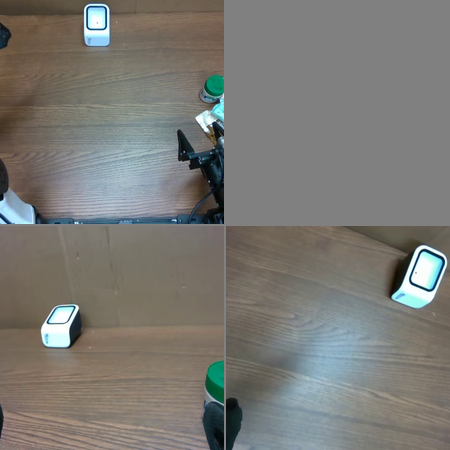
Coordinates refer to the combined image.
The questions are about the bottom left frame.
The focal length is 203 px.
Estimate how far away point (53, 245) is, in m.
0.604
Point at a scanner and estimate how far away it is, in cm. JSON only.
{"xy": [61, 325], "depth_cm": 56.0}
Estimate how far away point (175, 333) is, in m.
0.563
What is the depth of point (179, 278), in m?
0.552
